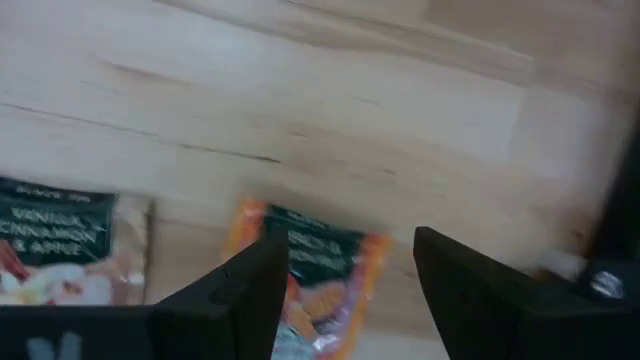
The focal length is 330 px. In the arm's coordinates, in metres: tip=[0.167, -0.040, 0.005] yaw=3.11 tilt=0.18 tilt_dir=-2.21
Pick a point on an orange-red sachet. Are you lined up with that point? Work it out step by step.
Orange-red sachet: at (320, 270)
Where the gripper would land: (340, 213)
Offset right in the picture ~ -0.009 m
Offset up in the picture ~ -0.024 m
Picture right, in the arm's axes = (cos(yaw), sin(yaw)) = (cos(3.11), sin(3.11)) = (-1.000, 0.032)
Picture up, in the arm's axes = (-sin(yaw), cos(yaw)) = (-0.032, -1.000)
Move = offset right * picture right + offset up * picture up = -0.009 * (-1.000, 0.032) + (-0.024) * (-0.032, -1.000) = (0.010, 0.024) m
Target = tip + move = (0.167, -0.040) + (0.010, 0.024) = (0.177, -0.016) m
Length of the move = sqrt(0.010**2 + 0.024**2) = 0.026 m
Lined up (within 0.02 m)? 0.026 >= 0.02, so no
